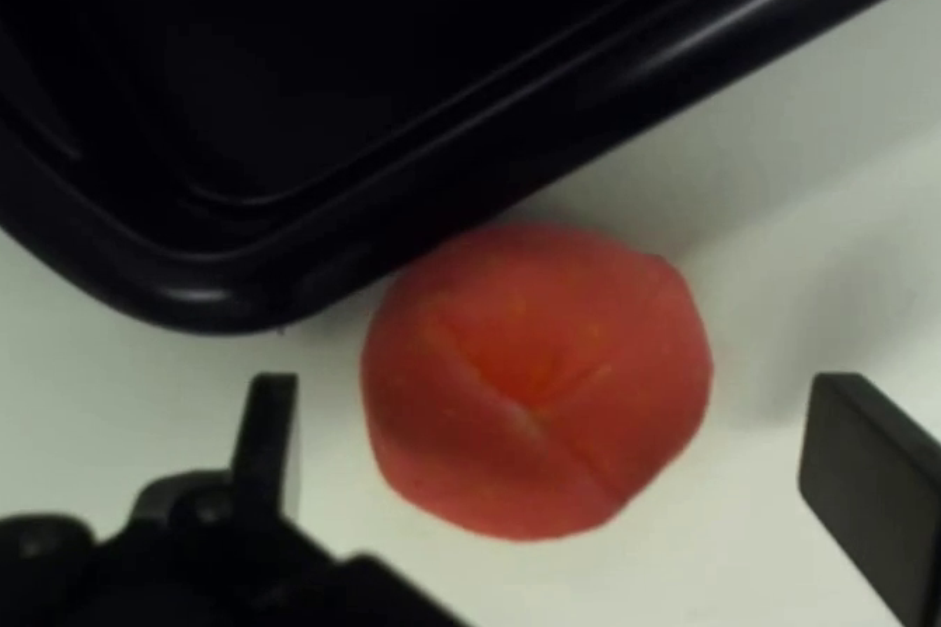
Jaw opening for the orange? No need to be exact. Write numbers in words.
Five centimetres

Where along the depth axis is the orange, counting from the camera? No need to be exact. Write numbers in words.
Thirteen centimetres

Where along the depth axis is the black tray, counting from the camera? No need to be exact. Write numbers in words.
Sixteen centimetres

